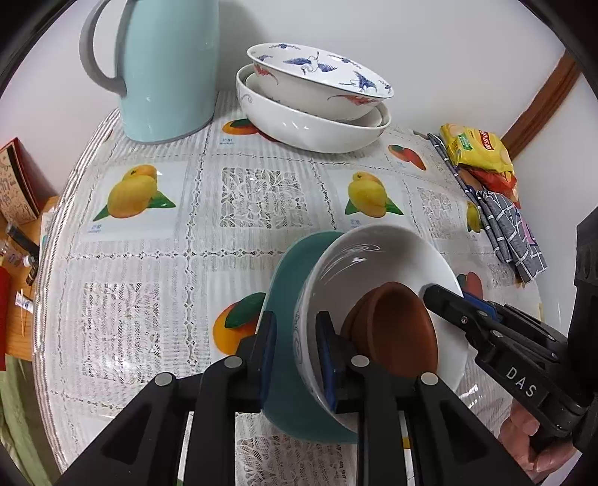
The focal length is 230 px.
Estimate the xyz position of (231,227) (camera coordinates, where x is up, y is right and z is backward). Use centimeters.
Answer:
(2.7, -5.2, -18.4)

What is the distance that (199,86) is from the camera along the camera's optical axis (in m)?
0.18

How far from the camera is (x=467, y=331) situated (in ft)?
0.35

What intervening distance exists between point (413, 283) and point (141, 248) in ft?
0.68

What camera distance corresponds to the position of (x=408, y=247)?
135 mm

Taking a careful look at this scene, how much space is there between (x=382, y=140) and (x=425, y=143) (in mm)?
153

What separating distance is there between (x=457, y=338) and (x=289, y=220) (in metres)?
0.17

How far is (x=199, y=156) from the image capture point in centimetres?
20.9

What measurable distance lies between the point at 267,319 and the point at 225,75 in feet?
1.19

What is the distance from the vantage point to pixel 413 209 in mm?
258

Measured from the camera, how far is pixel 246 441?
0.12 meters

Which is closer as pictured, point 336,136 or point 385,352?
point 385,352

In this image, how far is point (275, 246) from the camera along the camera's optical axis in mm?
187

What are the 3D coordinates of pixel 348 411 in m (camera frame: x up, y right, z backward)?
(-0.050, 0.018, -0.063)

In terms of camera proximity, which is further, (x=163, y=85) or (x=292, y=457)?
(x=163, y=85)

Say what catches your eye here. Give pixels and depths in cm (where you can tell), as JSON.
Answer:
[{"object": "large white bowl", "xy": [307, 123], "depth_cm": 18.1}, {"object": "blue-patterned bowl", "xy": [318, 82], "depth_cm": 15.4}, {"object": "grey checked cloth", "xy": [512, 232]}, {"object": "teal plate", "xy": [287, 283], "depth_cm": 12.6}, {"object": "tablecloth", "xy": [258, 194], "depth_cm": 20.5}, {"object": "light blue jug", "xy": [168, 71]}]

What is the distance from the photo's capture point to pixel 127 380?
114mm

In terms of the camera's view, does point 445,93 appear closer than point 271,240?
No
